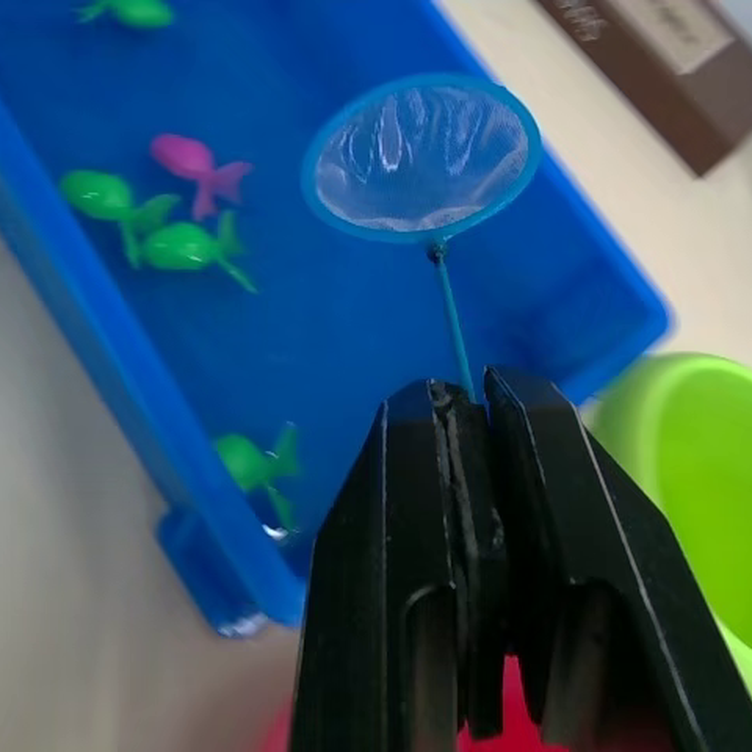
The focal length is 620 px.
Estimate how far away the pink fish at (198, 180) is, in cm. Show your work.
Actual span ≈ 3.1 cm
Edge pixels: (162, 165), (240, 199)
Span in pixels = sqrt((240 - 162)^2 + (199 - 165)^2) = 85 px
Distance = focal length * actual span / span in pixels = 620 * 3.1 / 85 = 22.6 cm
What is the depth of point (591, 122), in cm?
44.4
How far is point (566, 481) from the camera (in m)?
0.063
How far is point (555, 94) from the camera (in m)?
0.439
